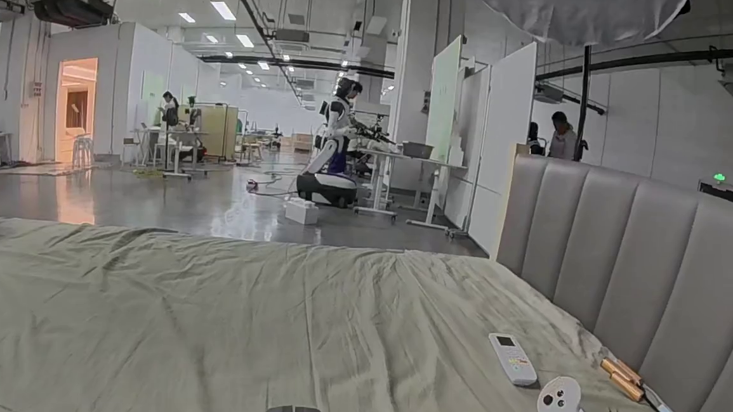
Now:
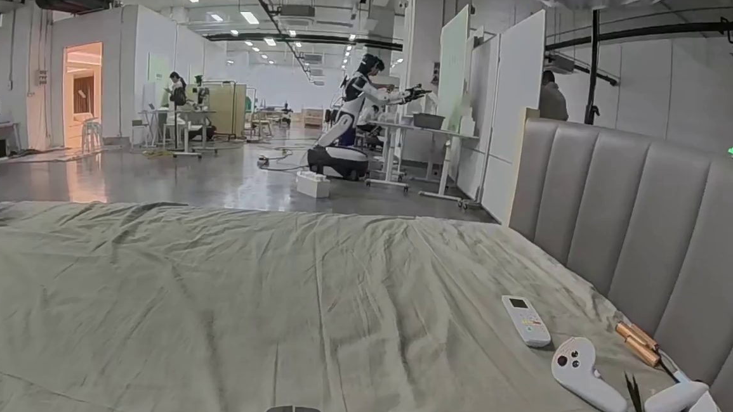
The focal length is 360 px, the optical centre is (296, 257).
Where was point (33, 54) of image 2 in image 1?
[30, 65]
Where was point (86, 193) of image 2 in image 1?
[75, 209]
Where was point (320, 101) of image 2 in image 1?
[310, 126]
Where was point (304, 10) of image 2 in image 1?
[298, 35]
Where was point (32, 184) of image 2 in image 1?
[21, 197]
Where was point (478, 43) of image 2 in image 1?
[469, 73]
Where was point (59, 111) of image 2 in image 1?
[51, 124]
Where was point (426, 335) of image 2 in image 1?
[414, 375]
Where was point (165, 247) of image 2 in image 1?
[156, 276]
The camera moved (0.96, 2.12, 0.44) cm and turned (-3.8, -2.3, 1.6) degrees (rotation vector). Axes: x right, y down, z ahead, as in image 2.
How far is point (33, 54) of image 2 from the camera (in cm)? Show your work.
In image 1: (30, 65)
Lens distortion: too large to triangulate
Estimated depth ≈ 516.6 cm
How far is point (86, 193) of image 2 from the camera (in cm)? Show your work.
In image 1: (75, 209)
Lens distortion: too large to triangulate
Estimated depth ≈ 339.5 cm
